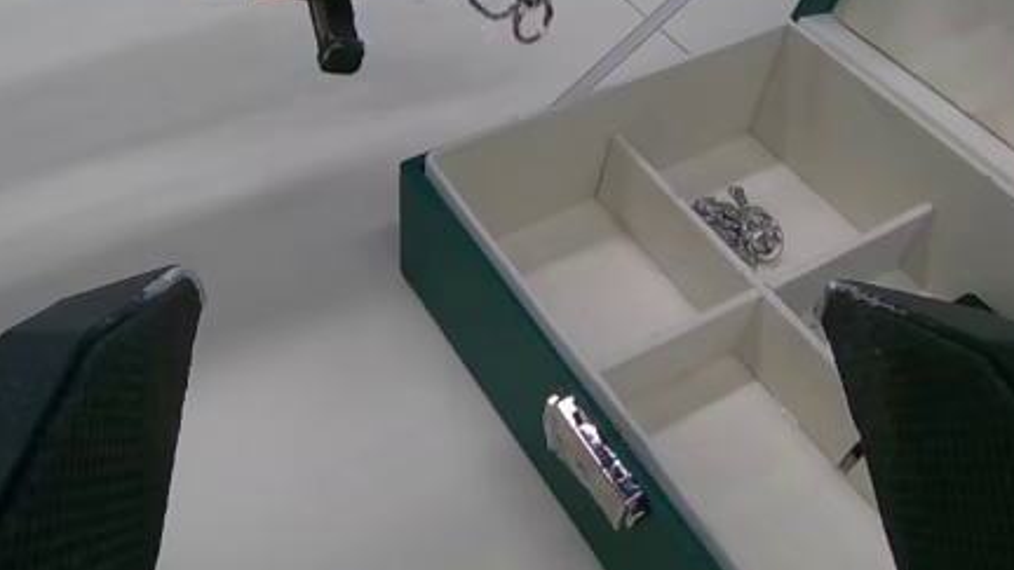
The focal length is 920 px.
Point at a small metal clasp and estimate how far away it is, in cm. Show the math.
Pixel: (571, 432)
Endpoints: (546, 404), (639, 518)
Size in pixels = sqrt((639 - 546)^2 + (518 - 404)^2) = 147 px
Actual size: about 3.7 cm
Distance = focal length * actual size / size in pixels = 920 * 3.7 / 147 = 23.2 cm
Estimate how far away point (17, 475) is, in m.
0.061
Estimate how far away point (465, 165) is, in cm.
30.0
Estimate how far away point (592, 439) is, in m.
0.233
